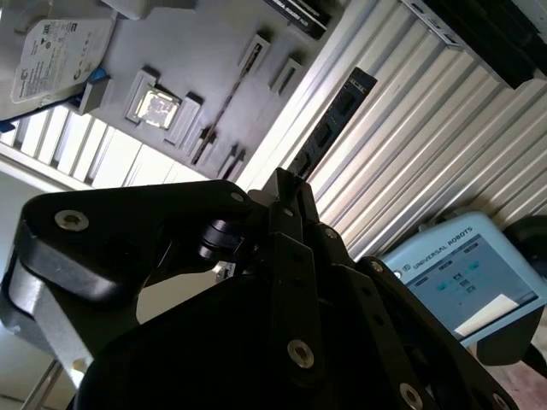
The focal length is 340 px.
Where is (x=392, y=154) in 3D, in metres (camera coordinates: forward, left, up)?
(0.376, -0.134, 0.056)

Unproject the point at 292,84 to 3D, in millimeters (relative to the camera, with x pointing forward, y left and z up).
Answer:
(334, -20, 119)

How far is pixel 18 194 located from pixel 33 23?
272 millimetres

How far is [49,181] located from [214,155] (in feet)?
0.664

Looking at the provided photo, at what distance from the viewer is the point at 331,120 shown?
0.480 ft

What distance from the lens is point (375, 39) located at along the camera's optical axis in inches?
12.49

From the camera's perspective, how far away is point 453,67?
0.329m

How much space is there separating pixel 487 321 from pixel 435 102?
0.328m

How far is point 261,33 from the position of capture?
0.309 m

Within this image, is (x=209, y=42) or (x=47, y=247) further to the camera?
(x=209, y=42)

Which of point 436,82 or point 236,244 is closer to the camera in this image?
point 236,244

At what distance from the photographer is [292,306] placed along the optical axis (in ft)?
0.241

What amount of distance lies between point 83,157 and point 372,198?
0.336m

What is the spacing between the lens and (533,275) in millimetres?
418

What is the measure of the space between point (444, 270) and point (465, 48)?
0.293m

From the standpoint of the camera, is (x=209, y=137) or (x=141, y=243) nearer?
(x=141, y=243)

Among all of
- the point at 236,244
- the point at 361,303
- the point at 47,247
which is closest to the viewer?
the point at 47,247

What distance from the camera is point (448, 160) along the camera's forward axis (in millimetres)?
380

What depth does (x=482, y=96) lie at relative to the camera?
0.344 meters

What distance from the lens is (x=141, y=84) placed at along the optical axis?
0.323 m

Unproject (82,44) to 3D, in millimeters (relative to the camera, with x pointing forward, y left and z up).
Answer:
(268, 152, 128)

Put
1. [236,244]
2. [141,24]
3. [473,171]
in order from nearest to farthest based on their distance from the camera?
[236,244] < [141,24] < [473,171]

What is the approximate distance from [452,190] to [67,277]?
0.421 m
